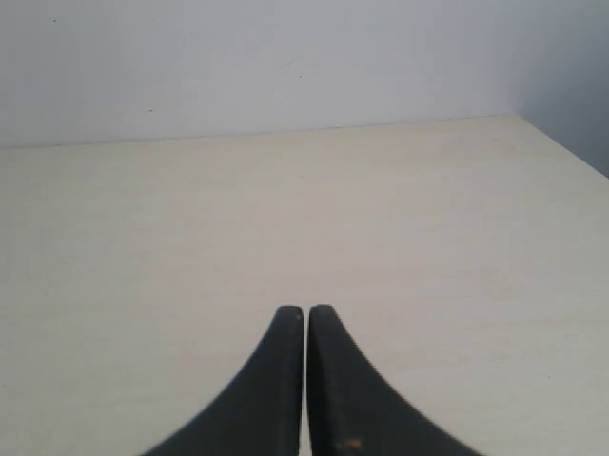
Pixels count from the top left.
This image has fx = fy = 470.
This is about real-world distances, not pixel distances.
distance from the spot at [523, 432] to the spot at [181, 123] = 53.6 centimetres.
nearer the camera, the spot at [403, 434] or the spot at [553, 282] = The spot at [403, 434].
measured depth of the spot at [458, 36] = 61.8 centimetres.
